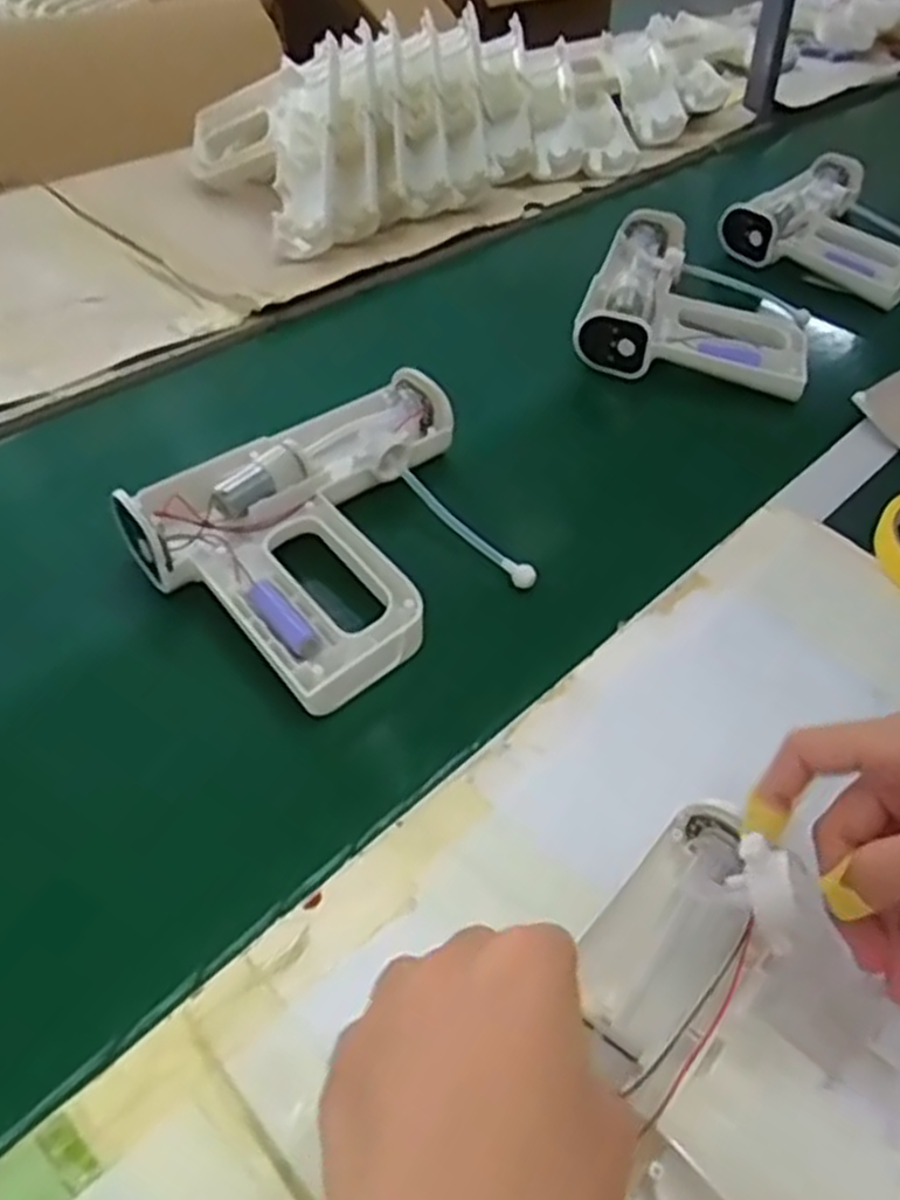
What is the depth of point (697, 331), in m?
0.751
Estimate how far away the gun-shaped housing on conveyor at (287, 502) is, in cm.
54.4
